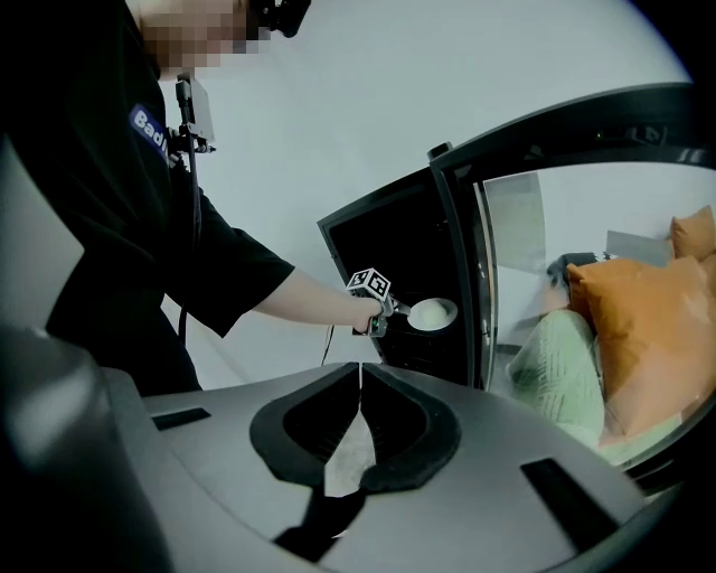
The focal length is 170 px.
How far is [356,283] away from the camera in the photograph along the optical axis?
0.419 meters

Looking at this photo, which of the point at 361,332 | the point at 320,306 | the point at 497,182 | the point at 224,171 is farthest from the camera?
the point at 224,171

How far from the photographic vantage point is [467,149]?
116 millimetres

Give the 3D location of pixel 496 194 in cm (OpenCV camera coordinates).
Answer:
(14.5, -9.5, 13.9)

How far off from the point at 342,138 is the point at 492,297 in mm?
1001

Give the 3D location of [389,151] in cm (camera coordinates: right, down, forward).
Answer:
(13.9, -61.4, 66.4)

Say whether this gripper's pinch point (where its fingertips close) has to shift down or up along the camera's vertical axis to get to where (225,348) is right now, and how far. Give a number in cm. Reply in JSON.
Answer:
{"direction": "down", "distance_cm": 21.3}

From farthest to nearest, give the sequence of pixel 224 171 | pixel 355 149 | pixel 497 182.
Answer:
1. pixel 355 149
2. pixel 224 171
3. pixel 497 182

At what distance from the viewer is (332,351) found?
2.844 ft

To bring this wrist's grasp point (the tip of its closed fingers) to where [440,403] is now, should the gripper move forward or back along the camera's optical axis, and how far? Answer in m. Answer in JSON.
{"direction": "back", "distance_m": 0.049}

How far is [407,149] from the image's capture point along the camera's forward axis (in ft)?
2.030

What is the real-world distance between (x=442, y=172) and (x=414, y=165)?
64.7cm

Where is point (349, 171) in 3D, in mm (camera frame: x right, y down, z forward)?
(-57, -606, 818)

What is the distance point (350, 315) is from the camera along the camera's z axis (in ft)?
1.212

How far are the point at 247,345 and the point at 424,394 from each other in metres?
0.778

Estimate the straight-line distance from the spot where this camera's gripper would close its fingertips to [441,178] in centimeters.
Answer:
20.7

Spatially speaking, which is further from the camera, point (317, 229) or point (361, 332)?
point (317, 229)

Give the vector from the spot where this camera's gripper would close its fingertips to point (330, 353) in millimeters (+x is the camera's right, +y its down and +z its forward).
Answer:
(-150, 318, 750)

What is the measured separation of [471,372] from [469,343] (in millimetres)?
91

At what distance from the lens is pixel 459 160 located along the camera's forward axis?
0.429 feet

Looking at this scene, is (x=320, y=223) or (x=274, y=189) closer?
(x=320, y=223)

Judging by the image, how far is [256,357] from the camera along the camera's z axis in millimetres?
639

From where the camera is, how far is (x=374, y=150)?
697 mm

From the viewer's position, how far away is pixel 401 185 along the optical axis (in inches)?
10.05

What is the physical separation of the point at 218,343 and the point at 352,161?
1.060 m

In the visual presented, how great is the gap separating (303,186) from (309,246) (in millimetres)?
317

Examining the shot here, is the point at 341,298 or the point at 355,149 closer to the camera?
the point at 341,298
